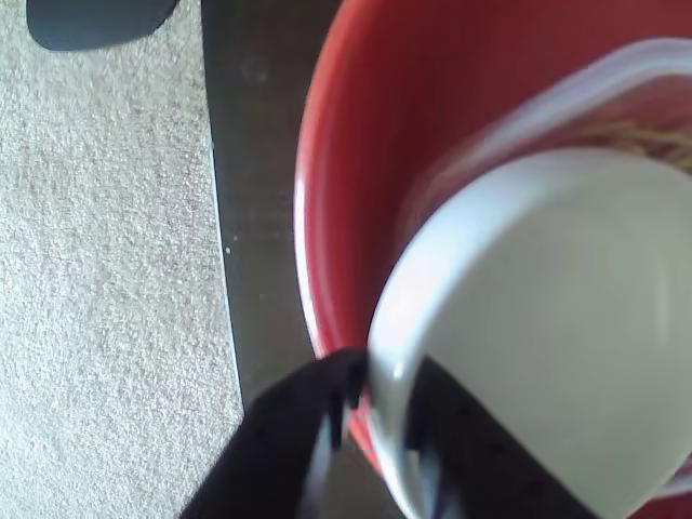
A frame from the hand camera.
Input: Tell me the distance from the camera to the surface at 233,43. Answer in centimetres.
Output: 15.4 cm
